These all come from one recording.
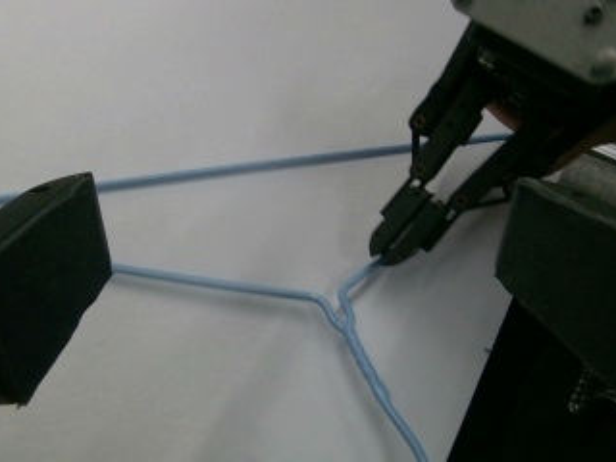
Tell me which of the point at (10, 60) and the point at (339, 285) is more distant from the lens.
point at (10, 60)
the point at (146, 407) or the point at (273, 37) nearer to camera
point at (146, 407)
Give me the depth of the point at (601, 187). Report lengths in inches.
46.3
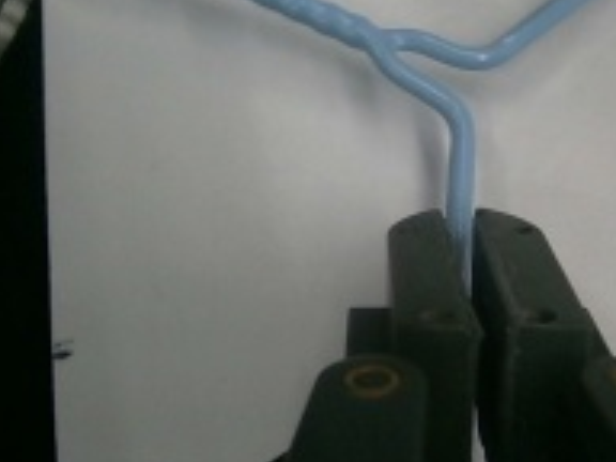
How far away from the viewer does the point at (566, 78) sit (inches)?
5.2
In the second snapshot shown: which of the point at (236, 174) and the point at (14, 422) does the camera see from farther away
point at (14, 422)
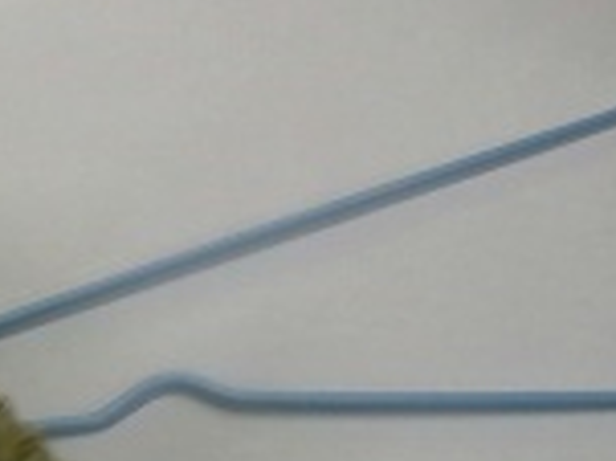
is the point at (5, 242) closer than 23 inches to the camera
Yes
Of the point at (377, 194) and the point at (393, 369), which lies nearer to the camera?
point at (393, 369)
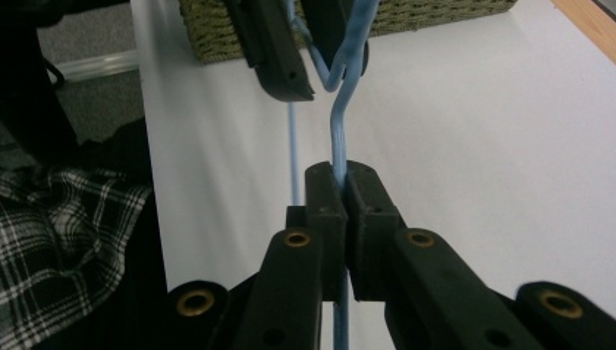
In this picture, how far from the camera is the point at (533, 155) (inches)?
11.6
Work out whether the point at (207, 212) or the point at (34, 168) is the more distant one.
point at (34, 168)
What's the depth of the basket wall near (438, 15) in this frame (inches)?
13.8
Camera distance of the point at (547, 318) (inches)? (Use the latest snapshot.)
2.1
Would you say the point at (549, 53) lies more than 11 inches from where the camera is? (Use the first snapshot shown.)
No
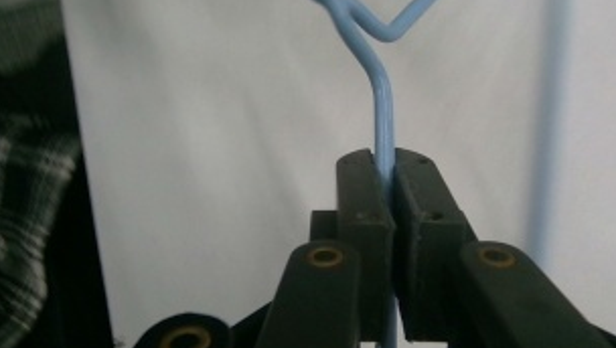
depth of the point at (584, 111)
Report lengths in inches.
7.0
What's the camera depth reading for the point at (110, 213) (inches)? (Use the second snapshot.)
5.2
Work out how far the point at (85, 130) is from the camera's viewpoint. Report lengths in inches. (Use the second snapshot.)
5.4
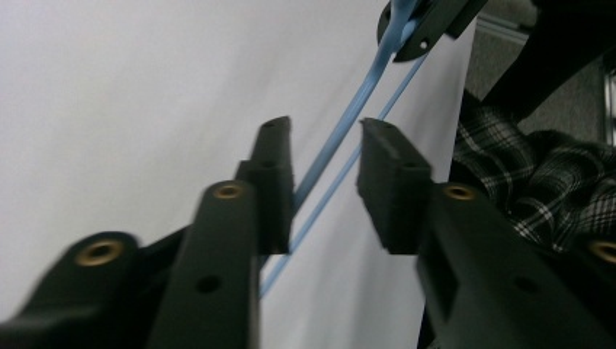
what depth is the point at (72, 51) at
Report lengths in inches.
10.4
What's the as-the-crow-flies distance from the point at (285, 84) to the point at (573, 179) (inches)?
10.6
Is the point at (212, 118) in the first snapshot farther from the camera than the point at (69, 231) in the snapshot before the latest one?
Yes
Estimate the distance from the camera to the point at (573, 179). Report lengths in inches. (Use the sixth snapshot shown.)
10.9
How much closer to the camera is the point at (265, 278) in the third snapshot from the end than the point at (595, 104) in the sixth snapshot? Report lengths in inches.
44.7
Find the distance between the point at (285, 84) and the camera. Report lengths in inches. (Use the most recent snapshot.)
10.9
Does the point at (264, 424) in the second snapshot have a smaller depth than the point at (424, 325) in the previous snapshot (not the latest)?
No
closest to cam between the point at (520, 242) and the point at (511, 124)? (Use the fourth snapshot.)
point at (520, 242)
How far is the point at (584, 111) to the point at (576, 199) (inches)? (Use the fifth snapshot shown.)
1.6
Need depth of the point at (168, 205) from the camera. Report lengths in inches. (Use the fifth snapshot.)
6.8
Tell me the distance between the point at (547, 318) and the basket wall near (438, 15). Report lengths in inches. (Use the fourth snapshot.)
14.7
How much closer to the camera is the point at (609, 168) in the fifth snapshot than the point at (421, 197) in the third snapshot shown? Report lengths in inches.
5.3
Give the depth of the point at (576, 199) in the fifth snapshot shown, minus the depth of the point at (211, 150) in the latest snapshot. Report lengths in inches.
-3.3
